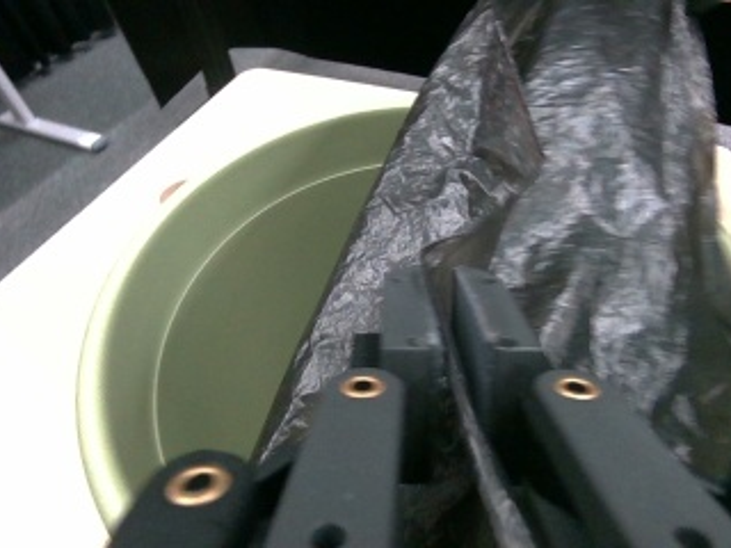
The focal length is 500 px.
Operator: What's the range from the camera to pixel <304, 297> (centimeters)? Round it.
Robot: 27 centimeters.
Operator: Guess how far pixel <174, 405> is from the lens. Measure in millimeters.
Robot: 188 millimeters.
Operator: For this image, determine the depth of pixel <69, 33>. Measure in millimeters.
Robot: 2285 millimeters.
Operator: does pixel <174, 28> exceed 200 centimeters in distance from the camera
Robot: No.
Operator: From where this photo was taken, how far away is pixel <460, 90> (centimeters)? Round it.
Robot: 19 centimeters.
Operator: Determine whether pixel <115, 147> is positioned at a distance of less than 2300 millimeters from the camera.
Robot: Yes.
